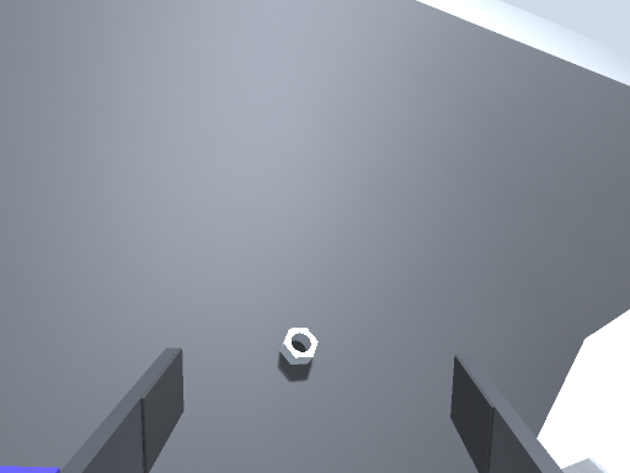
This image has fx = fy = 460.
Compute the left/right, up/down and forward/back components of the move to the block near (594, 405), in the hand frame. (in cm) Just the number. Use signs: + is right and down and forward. (10.8, 2.9, 4.1)
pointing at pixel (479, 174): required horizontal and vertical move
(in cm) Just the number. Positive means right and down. (11.4, -5.8)
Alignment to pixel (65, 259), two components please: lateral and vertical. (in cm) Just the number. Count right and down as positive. (-10.1, -2.7)
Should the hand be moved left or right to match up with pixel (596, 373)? right
